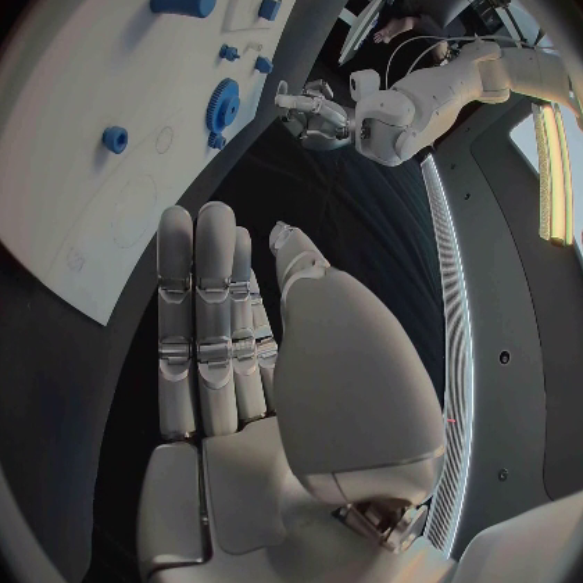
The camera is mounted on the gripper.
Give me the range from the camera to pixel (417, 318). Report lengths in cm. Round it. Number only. 92
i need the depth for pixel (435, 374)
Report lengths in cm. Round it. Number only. 88
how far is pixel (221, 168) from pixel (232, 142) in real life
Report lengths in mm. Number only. 48
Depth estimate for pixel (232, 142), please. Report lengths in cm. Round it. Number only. 31
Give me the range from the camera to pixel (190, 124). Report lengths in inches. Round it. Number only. 6
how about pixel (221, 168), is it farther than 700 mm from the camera no
